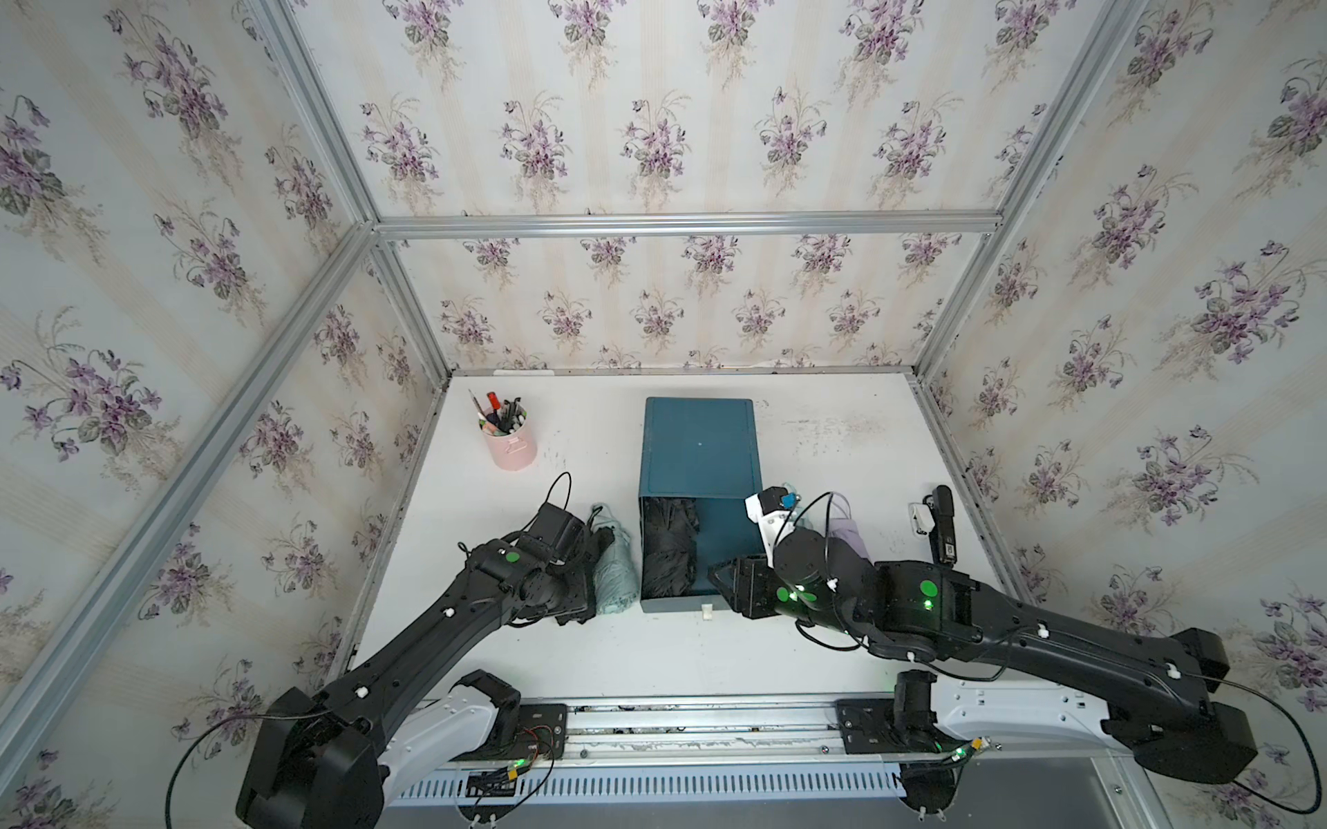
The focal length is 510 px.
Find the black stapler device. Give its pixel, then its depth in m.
(934, 518), 0.939 m
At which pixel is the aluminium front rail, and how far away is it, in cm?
(593, 734), 76.2 cm
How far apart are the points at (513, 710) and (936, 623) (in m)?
0.531
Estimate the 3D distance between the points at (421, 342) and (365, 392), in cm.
23.0
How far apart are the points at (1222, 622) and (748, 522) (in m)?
0.621
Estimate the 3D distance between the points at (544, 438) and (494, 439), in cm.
15.0
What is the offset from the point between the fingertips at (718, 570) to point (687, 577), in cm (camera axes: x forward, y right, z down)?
3.9, -3.9, 2.2
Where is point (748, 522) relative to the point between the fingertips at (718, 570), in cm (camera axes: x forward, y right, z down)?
-4.6, 3.2, -7.2
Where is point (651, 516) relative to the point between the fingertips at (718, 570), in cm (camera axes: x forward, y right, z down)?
8.9, -9.1, -5.4
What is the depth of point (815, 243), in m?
1.034
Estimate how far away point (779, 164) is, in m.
0.920
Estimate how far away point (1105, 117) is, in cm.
77.9
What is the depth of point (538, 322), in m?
1.161
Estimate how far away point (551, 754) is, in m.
0.722
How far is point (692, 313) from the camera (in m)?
1.156
